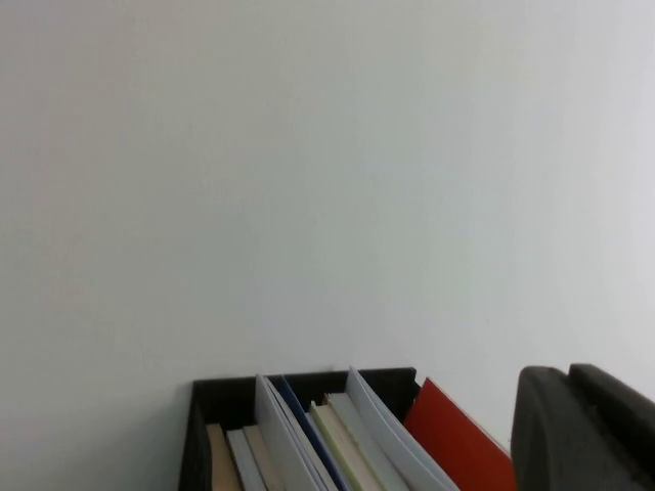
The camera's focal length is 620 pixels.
The red-covered book seen at <461, 450> lies at roughly 57 centimeters from the camera.
The black book holder seen at <231, 391> and the red-covered book seen at <461, 450> sit about 22 centimeters from each other.
In camera coordinates, the black book holder seen at <231, 391> has a depth of 58 centimeters.
